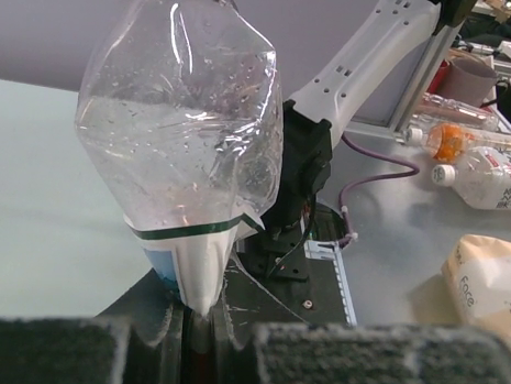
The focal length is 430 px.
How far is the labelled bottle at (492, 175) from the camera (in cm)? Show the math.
Real size ≈ 8.8 cm
Edges: (492, 209), (493, 149)
Apparent size = √((493 − 492)² + (209 − 149)²) = 60 px
Depth = focal length × real size / apparent size = 430 × 8.8 / 60 = 63.1 cm
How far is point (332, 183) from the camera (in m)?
0.63
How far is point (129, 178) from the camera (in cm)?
8.9
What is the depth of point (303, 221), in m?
0.53
